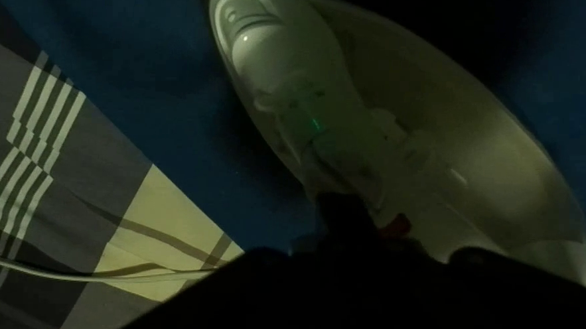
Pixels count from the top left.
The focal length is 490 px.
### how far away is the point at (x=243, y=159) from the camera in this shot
About 0.329 m

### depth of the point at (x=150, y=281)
About 0.396 m

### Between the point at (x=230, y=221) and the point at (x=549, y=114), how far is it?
About 0.219 m

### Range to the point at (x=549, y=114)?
About 0.309 m

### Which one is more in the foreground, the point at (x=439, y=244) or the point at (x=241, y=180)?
The point at (x=439, y=244)

